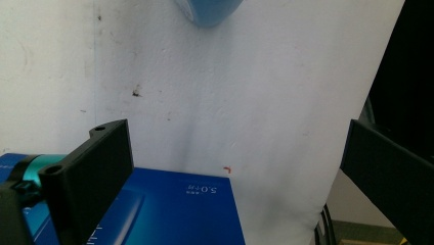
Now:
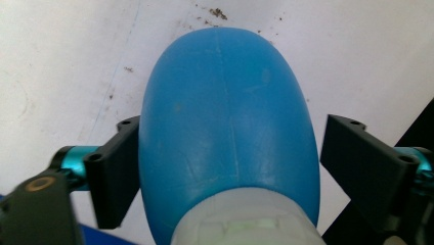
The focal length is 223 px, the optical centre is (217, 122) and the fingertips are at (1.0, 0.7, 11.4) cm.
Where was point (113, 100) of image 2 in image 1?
[103, 21]
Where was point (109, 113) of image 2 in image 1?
[104, 37]
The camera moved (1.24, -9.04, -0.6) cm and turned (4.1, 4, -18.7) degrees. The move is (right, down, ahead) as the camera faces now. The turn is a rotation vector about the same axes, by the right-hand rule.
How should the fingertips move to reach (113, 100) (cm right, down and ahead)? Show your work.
In image 1: (103, 21)
Lens distortion: small
Without the rotation = (103, 21) rotated by (-4.1, -4, 18.7) degrees = (124, 3)
Disparity in y = 3 - 100 = -97 px
Pixels from centre = 3 - 122 = -119 px
Depth = (focal length · move down - pixels from centre · move ahead) / disparity = (223 · (-9.04) - (-119) · (-0.6)) / (-97) = (-2015.92 - 71.4) / (-97) = -2087.32 / (-97) = 21.5 cm
Right of the camera = (x - centre x) · depth / focal length = (113 - 217) · 21.5 / 223 = -10.0 cm
Down from the camera = (y - centre y) · depth / focal length = (100 - 122) · 21.5 / 223 = -2.1 cm
Offset = (right, down, depth) - fingertips = (-10.0, -2.1, 21.5) - (1.0, 0.7, 11.4) = (-11.0, -2.8, 10.1) cm
Between the fingers? no
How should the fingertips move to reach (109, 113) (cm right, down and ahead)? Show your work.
In image 1: (104, 37)
Lens distortion: small
Without the rotation = (104, 37) rotated by (-4.1, -4, 18.7) degrees = (119, 18)
Disparity in y = 18 - 113 = -95 px
Pixels from centre = 18 - 122 = -104 px
Depth = (focal length · move down - pixels from centre · move ahead) / disparity = (223 · (-9.04) - (-104) · (-0.6)) / (-95) = (-2015.92 - 62.4) / (-95) = -2078.32 / (-95) = 21.9 cm
Right of the camera = (x - centre x) · depth / focal length = (109 - 217) · 21.9 / 223 = -10.6 cm
Down from the camera = (y - centre y) · depth / focal length = (113 - 122) · 21.9 / 223 = -0.9 cm
Offset = (right, down, depth) - fingertips = (-10.6, -0.9, 21.9) - (1.0, 0.7, 11.4) = (-11.6, -1.6, 10.5) cm
Between the fingers? no
